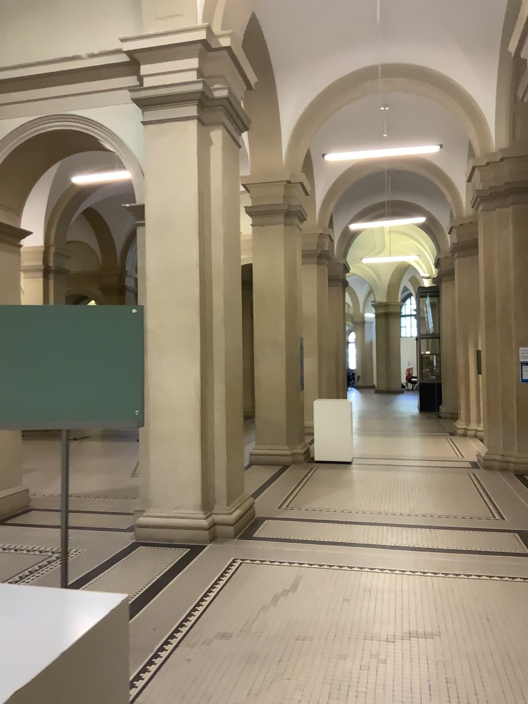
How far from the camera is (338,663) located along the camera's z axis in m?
3.14

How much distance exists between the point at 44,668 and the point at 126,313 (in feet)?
3.47

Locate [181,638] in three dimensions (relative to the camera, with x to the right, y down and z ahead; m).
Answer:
(-0.47, 1.71, 3.43)

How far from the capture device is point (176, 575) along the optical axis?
4.38 meters

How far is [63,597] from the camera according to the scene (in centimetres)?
152

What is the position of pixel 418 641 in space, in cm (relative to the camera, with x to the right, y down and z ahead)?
(89, 170, 338)

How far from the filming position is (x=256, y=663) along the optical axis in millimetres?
3152

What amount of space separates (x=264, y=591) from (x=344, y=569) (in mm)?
738

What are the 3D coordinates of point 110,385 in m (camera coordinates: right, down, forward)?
(-0.50, 0.13, 1.93)

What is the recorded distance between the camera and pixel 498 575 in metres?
4.37

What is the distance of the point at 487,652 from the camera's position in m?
3.26

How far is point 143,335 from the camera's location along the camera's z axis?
2004mm

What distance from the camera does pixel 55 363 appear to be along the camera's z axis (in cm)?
192

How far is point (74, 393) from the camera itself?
1925mm
